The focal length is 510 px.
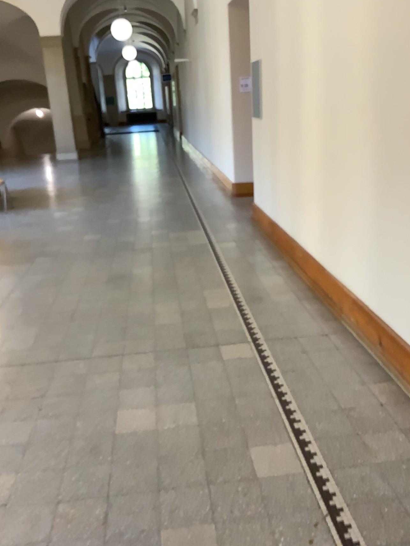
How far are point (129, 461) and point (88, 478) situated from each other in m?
0.19

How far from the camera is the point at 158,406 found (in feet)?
8.70

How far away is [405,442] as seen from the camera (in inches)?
89.2

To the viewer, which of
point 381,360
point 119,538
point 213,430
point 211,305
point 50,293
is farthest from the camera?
point 50,293

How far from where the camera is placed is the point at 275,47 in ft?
15.5

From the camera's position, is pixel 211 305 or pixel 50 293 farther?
pixel 50 293

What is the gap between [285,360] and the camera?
301 cm

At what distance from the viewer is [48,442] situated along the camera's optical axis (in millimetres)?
2406

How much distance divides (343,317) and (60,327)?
195cm

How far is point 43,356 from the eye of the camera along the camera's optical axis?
10.6 feet

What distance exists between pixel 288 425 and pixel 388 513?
2.04 ft

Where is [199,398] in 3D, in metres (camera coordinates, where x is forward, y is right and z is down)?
(2.70, -0.03, 0.66)

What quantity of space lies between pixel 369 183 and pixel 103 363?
6.19 feet

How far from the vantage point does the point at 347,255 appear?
341 cm

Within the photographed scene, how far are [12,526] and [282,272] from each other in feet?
10.1

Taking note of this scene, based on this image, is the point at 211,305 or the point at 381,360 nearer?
the point at 381,360

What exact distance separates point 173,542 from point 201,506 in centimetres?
20

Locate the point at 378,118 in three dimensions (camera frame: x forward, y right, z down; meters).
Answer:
(2.72, 0.93, -0.82)

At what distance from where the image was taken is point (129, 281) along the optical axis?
14.6 feet

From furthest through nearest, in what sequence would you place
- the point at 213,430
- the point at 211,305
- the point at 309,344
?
the point at 211,305 > the point at 309,344 > the point at 213,430

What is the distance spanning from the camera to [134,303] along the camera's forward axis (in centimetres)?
398

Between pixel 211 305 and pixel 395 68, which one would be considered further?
pixel 211 305

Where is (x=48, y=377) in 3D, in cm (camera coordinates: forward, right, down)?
(297, -91, 60)
